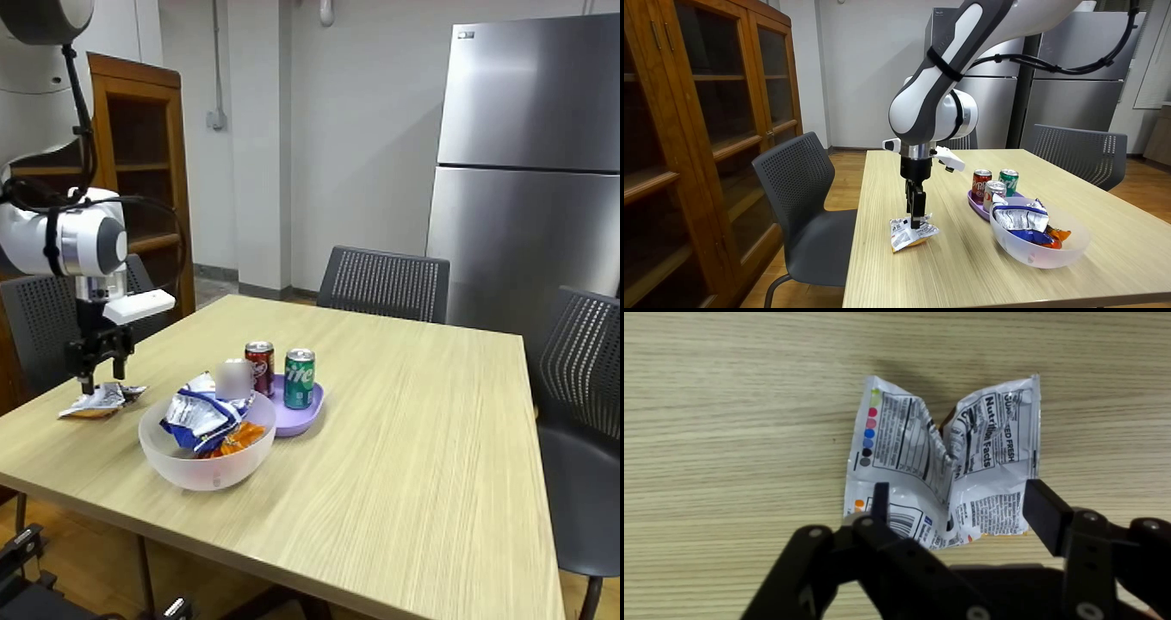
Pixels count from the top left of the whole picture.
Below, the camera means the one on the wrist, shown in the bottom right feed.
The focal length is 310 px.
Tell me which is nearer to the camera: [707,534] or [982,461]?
[982,461]

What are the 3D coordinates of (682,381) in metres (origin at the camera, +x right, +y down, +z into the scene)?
(-0.121, -0.045, 0.173)

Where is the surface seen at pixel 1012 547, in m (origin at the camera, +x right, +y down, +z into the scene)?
(0.087, 0.066, 0.242)

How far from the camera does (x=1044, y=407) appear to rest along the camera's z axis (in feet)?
0.66

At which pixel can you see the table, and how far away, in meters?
(731, 397), 0.179 meters

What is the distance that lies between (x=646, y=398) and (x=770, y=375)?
0.07m

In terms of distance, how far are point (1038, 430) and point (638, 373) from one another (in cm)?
22.0

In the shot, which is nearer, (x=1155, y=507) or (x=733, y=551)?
(x=733, y=551)

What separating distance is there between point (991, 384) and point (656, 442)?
0.666ft

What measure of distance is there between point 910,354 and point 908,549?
124mm

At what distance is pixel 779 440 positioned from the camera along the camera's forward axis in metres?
0.19

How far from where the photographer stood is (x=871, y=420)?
0.17 metres

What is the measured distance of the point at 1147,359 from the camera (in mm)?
196

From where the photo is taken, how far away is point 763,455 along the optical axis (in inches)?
7.62

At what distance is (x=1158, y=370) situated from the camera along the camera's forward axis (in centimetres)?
19.9

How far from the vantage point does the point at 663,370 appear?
0.559 ft

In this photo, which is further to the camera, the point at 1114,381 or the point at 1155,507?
the point at 1155,507

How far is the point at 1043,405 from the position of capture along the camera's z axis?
0.20 m
